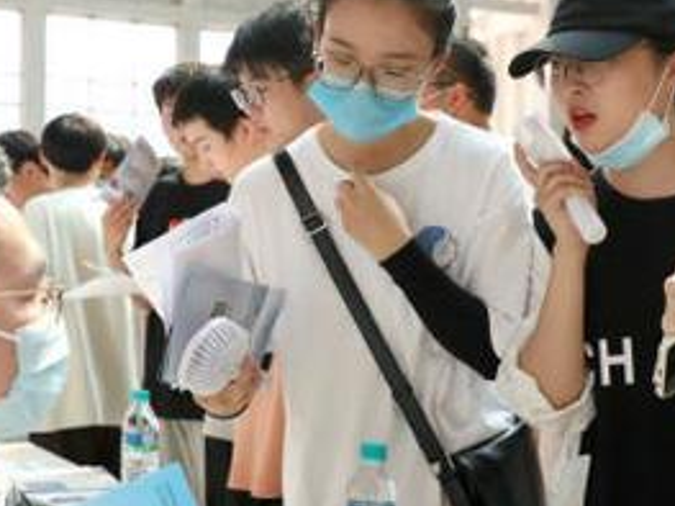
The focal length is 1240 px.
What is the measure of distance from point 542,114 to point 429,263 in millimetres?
286

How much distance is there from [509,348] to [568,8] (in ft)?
1.63

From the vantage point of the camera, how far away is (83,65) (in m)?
14.4

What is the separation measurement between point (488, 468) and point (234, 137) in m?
1.50

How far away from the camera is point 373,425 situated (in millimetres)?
1889

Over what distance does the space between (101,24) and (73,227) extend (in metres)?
10.8

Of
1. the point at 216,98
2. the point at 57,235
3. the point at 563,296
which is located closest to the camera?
the point at 563,296

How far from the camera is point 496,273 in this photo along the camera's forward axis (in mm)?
1916

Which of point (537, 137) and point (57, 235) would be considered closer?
point (537, 137)

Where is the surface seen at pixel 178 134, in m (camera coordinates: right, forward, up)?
(-0.42, 3.31, 0.31)

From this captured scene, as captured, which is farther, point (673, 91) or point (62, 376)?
point (673, 91)

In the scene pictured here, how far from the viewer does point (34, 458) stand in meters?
3.53

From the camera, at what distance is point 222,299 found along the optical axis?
1937 mm

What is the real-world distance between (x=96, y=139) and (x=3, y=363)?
304 centimetres

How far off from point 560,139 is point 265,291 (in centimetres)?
51

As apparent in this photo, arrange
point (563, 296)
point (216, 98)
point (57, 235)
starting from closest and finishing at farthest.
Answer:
1. point (563, 296)
2. point (216, 98)
3. point (57, 235)

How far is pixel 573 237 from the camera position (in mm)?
1719

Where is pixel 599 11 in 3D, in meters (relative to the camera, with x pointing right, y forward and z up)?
(0.37, 1.77, 0.34)

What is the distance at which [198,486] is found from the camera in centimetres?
352

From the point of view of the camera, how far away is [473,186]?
1.96 m

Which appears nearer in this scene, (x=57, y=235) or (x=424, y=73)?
(x=424, y=73)

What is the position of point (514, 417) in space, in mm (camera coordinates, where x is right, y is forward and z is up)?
(282, 1970, -262)

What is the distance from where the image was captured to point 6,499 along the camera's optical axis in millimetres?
1542
